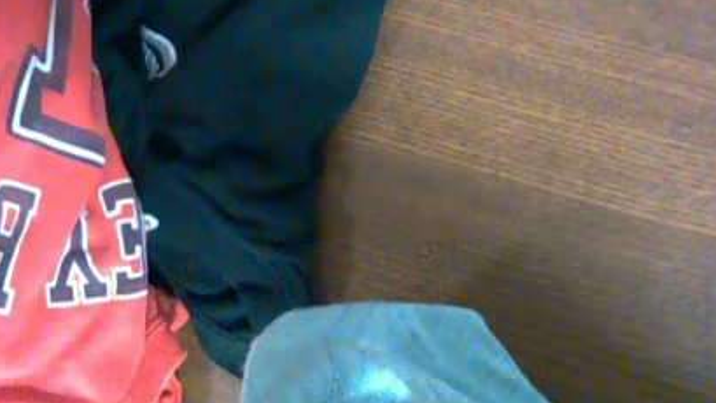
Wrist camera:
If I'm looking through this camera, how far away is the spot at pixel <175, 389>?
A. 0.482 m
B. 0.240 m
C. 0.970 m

B

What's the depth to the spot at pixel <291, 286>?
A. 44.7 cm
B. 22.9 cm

B

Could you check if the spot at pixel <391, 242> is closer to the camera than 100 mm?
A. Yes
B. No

B

